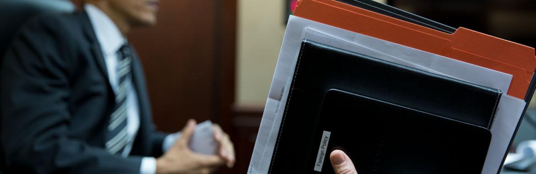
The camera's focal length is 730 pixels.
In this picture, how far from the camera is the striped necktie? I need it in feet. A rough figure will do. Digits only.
6
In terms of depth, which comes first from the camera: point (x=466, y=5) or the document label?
document label
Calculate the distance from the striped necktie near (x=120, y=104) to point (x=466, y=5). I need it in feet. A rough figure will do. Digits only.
4
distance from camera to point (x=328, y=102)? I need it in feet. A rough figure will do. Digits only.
3
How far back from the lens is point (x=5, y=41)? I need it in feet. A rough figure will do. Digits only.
5
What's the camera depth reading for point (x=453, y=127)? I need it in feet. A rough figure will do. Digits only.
3
